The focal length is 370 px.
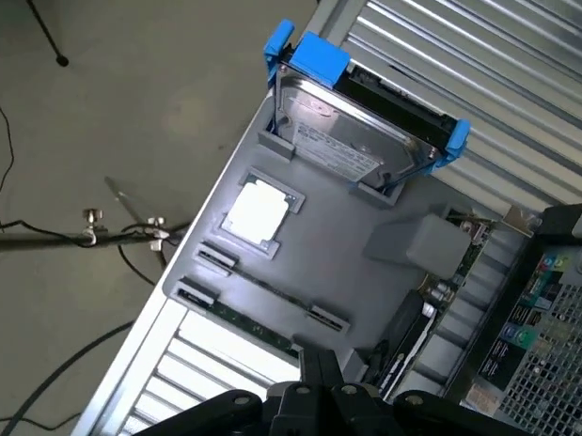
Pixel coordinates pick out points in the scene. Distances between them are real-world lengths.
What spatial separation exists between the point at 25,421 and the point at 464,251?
144.5 cm

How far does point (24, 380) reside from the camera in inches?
44.68

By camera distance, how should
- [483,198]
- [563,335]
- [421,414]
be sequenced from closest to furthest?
[421,414] → [563,335] → [483,198]

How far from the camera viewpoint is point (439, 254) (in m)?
0.198

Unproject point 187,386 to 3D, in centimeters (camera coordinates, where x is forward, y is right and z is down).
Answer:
(33.2, -9.4, 15.4)

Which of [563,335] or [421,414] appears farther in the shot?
[563,335]

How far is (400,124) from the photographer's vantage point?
0.191 m

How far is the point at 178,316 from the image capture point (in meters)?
0.335

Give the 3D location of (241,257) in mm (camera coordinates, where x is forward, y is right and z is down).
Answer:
(330, -45, 36)

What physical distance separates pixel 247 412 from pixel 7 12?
5.336ft

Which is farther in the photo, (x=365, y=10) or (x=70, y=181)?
(x=70, y=181)

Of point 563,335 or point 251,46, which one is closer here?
point 563,335

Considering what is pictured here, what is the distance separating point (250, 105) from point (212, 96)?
127mm

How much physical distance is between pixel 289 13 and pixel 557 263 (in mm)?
1196

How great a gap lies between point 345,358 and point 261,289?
97 mm

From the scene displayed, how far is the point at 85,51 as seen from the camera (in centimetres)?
121.2

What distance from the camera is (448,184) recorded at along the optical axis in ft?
1.148

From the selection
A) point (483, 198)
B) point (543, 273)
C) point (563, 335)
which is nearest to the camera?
point (563, 335)

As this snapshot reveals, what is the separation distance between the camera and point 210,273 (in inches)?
13.01

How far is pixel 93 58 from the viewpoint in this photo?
121.1 cm

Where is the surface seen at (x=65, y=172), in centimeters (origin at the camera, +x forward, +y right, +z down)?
(118.1, -72.9, -14.7)

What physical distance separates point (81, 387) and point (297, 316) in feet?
3.726

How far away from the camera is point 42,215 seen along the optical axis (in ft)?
3.835
